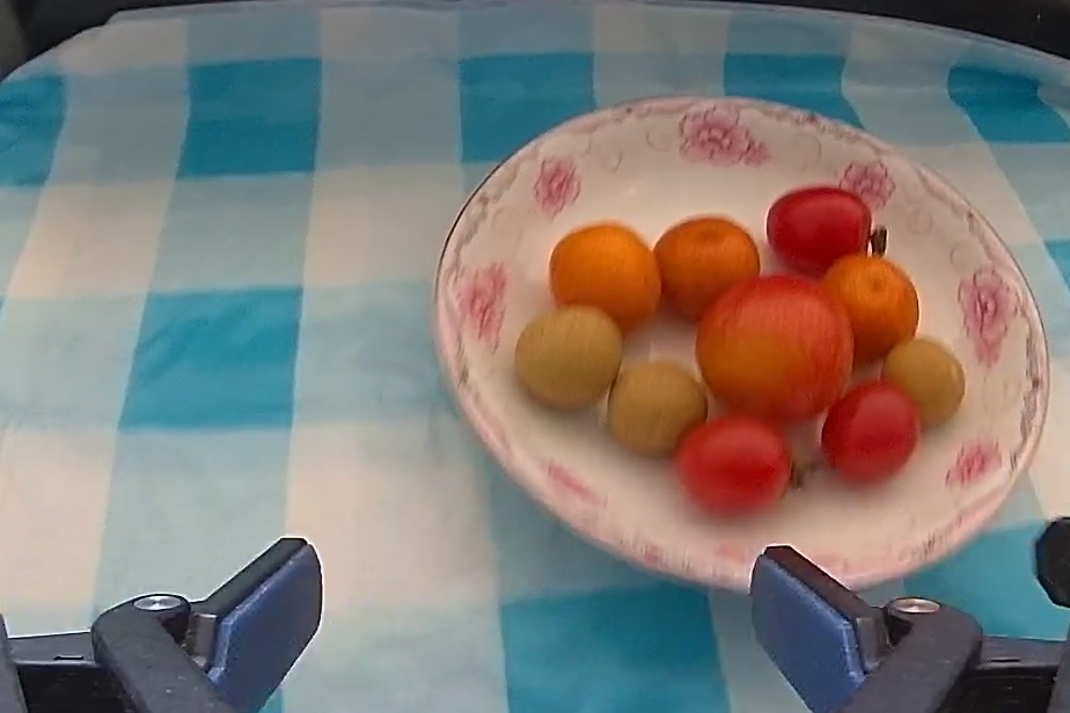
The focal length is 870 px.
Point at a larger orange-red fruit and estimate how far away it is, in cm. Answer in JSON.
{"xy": [772, 347], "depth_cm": 22.2}
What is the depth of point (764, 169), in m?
0.300
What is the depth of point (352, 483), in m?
0.240
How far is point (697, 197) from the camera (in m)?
0.298
